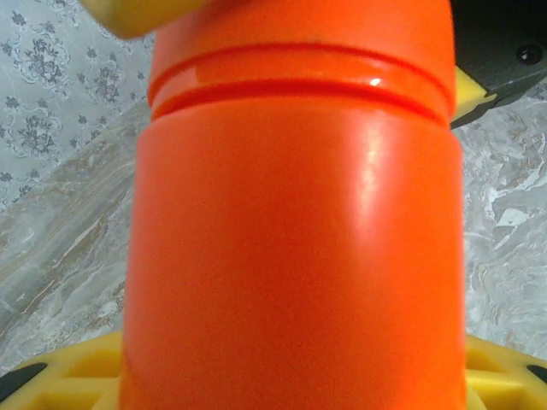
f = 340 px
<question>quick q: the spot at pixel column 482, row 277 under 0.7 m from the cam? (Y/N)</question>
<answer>Y</answer>
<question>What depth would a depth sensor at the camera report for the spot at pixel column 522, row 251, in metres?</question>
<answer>0.316 m</answer>
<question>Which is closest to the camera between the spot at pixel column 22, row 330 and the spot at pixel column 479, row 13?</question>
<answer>the spot at pixel column 479, row 13</answer>
